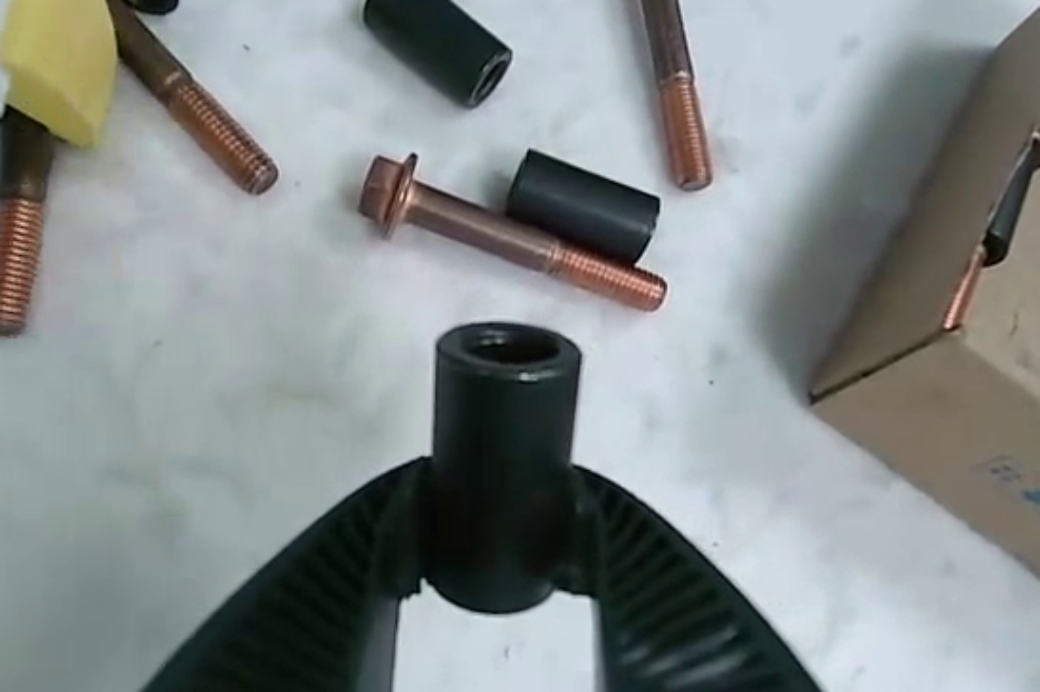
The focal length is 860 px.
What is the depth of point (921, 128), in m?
0.246
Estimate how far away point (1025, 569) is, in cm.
20.2
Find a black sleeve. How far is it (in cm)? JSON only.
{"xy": [506, 424], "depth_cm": 11.3}
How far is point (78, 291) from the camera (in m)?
0.177
